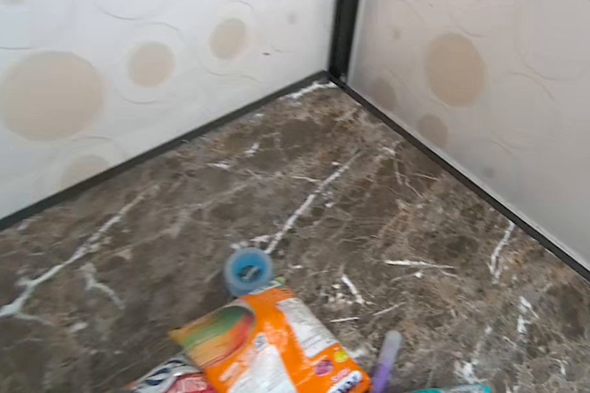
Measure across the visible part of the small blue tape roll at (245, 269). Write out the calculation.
Physical size ≈ 5.1 cm
Edge pixels: (224, 276), (272, 264)
Apparent size = √((272 - 224)² + (276 - 264)²) = 49 px
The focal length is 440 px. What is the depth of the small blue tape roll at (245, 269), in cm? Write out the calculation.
Distance from the camera = focal length · physical size / apparent size = 440 · 5.1 / 49 = 45.8 cm
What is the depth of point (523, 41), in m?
0.556
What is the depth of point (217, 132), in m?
0.618
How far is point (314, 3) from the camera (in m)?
0.689
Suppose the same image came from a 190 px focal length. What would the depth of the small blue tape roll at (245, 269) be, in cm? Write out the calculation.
Distance from the camera = focal length · physical size / apparent size = 190 · 5.1 / 49 = 19.8 cm
